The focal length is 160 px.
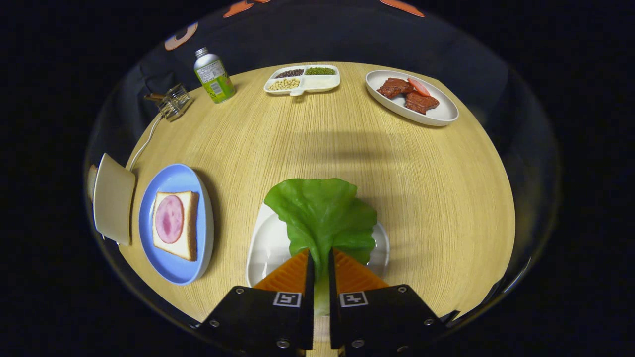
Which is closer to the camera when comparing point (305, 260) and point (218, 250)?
point (305, 260)

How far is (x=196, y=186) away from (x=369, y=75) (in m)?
0.383

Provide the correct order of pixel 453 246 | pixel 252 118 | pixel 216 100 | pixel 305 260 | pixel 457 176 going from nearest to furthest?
pixel 305 260 < pixel 453 246 < pixel 457 176 < pixel 252 118 < pixel 216 100

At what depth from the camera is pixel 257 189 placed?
194mm

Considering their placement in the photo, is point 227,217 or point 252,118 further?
point 252,118

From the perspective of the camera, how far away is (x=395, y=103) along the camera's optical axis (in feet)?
0.651

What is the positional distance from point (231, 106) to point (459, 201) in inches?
18.24

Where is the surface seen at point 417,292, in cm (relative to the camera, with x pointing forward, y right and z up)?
(12.7, 11.7, -15.1)

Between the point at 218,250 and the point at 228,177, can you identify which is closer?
the point at 218,250

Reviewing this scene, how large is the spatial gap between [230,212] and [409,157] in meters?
0.252

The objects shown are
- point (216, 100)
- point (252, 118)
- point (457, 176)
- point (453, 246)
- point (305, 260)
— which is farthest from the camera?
point (216, 100)

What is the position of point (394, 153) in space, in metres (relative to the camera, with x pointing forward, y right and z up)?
(0.202, 0.098, 0.049)

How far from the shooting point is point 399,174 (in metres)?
0.190

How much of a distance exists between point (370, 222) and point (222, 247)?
0.182 meters

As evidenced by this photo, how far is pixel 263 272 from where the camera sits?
5.68 inches

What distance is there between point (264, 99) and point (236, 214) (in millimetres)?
257

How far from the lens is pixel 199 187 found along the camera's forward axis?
157 millimetres

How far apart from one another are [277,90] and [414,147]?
0.868ft

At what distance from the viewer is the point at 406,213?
172 millimetres

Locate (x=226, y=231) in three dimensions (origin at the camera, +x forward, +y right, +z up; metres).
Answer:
(0.172, -0.119, -0.067)

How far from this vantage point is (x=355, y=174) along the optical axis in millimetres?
194

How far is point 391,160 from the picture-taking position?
19.8cm

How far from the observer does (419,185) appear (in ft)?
0.600
